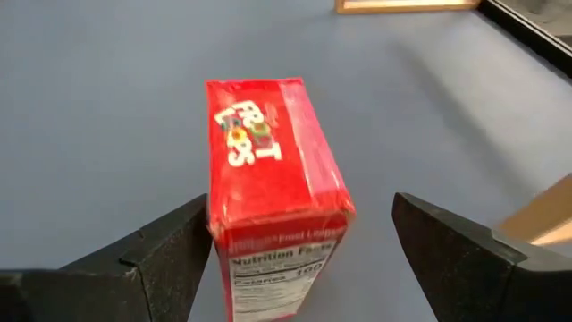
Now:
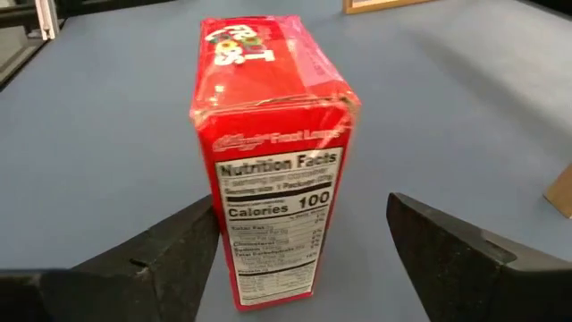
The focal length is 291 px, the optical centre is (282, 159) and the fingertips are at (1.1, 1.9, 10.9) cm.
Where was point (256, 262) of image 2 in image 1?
[252, 305]
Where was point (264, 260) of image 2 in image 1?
[259, 304]
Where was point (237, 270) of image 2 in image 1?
[234, 309]
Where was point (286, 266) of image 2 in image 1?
[277, 305]
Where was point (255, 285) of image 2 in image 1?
[249, 316]
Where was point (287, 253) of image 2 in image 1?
[280, 299]
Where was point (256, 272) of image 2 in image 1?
[252, 310]
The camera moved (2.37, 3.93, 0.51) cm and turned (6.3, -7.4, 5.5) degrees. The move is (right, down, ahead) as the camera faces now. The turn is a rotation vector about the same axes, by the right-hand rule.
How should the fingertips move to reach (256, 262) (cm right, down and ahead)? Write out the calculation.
Match in image 1: (252, 305)
Lens distortion: small
Corrected for the turn = (252, 305) rotated by (-6.3, 7.4, -5.5) degrees = (306, 348)
Disparity in y = 348 - 262 = 86 px
Pixels from centre = 348 - 159 = 189 px
Depth = (focal length * move down - pixels from centre * move ahead) / disparity = (291 * 3.93 - 189 * 0.51) / 86 = (1143.63 - 96.39) / 86 = 1047.24 / 86 = 12.2 cm
Right of the camera = (x - centre x) * depth / focal length = (256 - 282) * 12.2 / 291 = -1.1 cm
Down from the camera = (y - centre y) * depth / focal length = (262 - 159) * 12.2 / 291 = 4.3 cm
Offset = (right, down, depth) - fingertips = (-1.1, 4.3, 12.2) - (1.1, 1.9, 10.9) = (-2.2, 2.4, 1.3) cm
Between the fingers? no
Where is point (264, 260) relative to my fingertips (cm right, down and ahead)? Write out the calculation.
Match in image 1: (259, 304)
Lens distortion: small
Corrected for the turn = (259, 304) rotated by (-6.3, 7.4, -5.5) degrees = (313, 346)
Disparity in y = 346 - 260 = 86 px
Pixels from centre = 346 - 159 = 187 px
Depth = (focal length * move down - pixels from centre * move ahead) / disparity = (291 * 3.93 - 187 * 0.51) / 86 = (1143.63 - 95.37) / 86 = 1048.26 / 86 = 12.2 cm
Right of the camera = (x - centre x) * depth / focal length = (264 - 282) * 12.2 / 291 = -0.8 cm
Down from the camera = (y - centre y) * depth / focal length = (260 - 159) * 12.2 / 291 = 4.2 cm
Offset = (right, down, depth) - fingertips = (-0.8, 4.2, 12.2) - (1.1, 1.9, 10.9) = (-1.9, 2.3, 1.3) cm
Between the fingers? no
